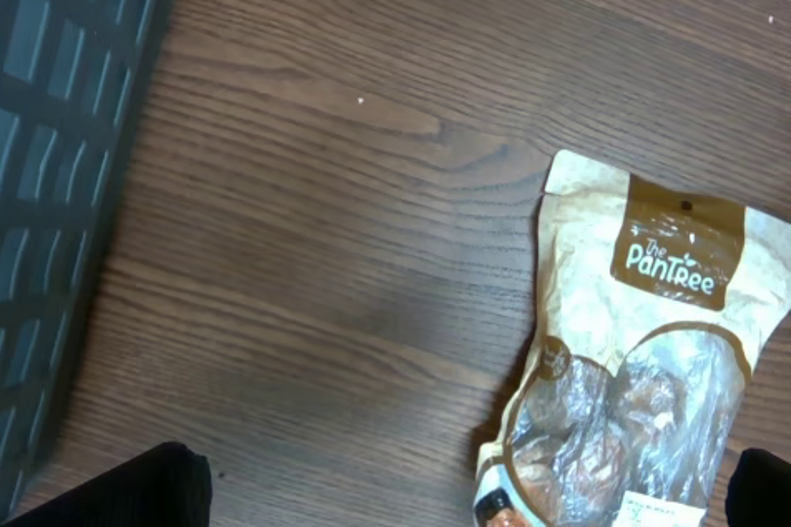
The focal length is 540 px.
**Say whether the arm needs to shift left or right to align with the snack bag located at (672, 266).
[a] left [b] right**
b

**What planar move lines the claw up with the grey basket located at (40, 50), no forward motion?
[a] left 0.13 m, up 0.06 m [b] left 0.13 m, down 0.06 m [c] right 0.13 m, up 0.06 m [d] right 0.13 m, down 0.06 m**
a

**What is the projected distance from the fingertips to the snack bag along the approach direction?
[a] 0.37 m [b] 1.40 m [c] 0.19 m [d] 0.72 m**
c

**Along the gripper's pointing direction, would the grey basket lie beyond a 0.05 m advance?
[a] Yes [b] No**
a

